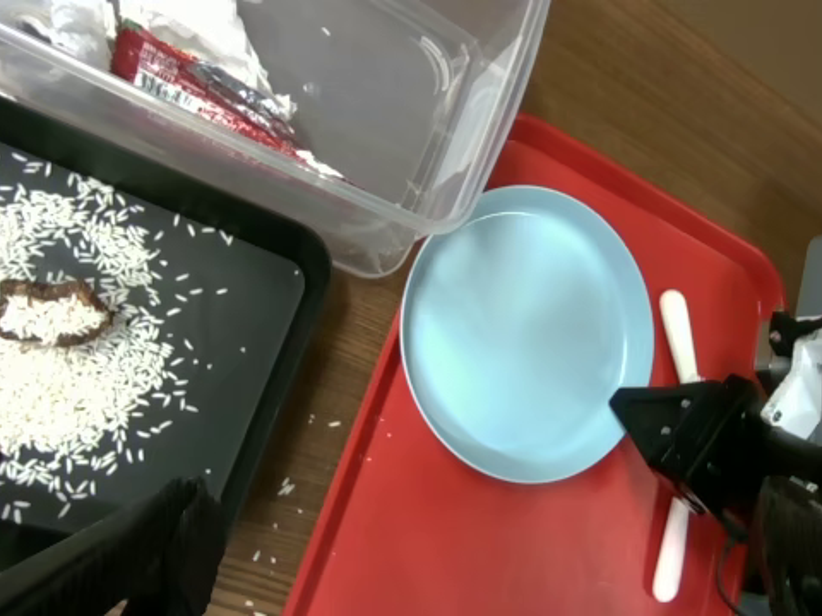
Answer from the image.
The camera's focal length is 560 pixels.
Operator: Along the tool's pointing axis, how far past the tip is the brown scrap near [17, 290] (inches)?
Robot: 6.1in
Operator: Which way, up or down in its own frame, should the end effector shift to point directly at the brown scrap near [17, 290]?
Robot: down
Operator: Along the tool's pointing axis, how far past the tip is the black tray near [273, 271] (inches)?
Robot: 8.7in
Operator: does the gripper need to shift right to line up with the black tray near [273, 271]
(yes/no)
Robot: no
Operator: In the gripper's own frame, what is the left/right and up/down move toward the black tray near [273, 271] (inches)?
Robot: left 4.8in, then down 1.8in
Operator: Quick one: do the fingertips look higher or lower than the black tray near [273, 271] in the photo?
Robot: lower
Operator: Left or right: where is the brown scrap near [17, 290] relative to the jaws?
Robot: left
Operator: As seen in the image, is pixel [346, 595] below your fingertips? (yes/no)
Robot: yes
